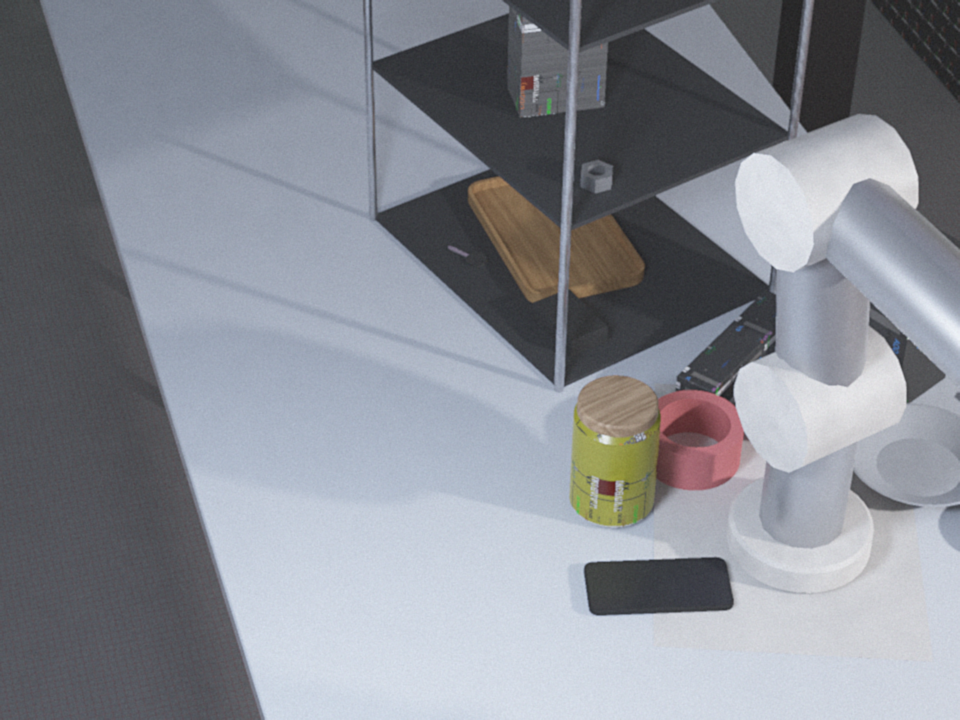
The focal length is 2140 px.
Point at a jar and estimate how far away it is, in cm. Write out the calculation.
Pixel: (614, 451)
Endpoints: (610, 526), (619, 375)
Size in pixels = sqrt((619 - 610)^2 + (526 - 375)^2) = 151 px
Physical size: about 15.6 cm
Distance from the camera = focal length * physical size / size in pixels = 2140 * 15.6 / 151 = 221.1 cm
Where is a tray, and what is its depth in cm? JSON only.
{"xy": [539, 245], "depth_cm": 251.8}
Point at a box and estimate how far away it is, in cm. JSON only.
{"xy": [578, 323], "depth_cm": 237.6}
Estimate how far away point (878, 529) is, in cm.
217.5
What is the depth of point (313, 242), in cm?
253.3
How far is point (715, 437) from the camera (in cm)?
227.2
